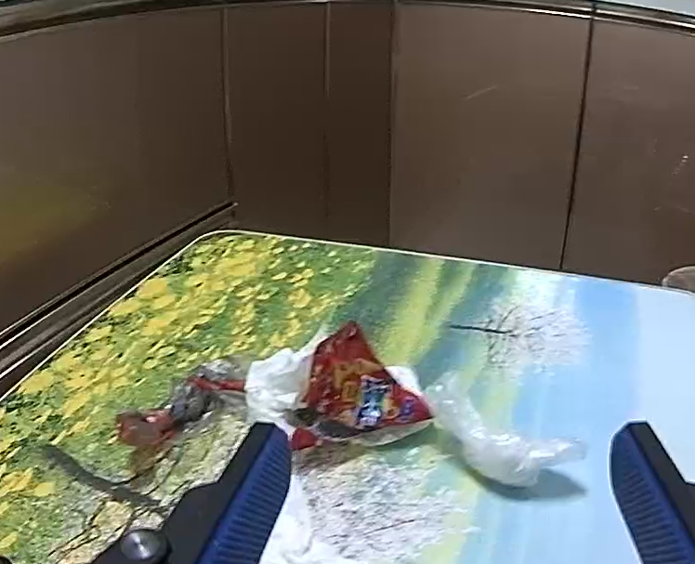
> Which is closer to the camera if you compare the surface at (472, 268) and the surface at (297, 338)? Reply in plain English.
The surface at (297, 338) is closer.
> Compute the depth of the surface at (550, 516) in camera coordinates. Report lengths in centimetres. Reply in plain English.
Around 30.2 cm.
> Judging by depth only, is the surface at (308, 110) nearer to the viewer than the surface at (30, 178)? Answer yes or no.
no
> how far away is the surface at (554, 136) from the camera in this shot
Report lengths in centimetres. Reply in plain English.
About 116.0 cm.
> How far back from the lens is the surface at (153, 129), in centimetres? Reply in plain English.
Looks like 69.2 cm.
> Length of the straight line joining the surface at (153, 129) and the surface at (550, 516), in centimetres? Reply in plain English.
Around 63.3 cm, point to point.
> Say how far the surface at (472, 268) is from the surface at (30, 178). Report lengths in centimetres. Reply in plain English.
Looks like 48.7 cm.
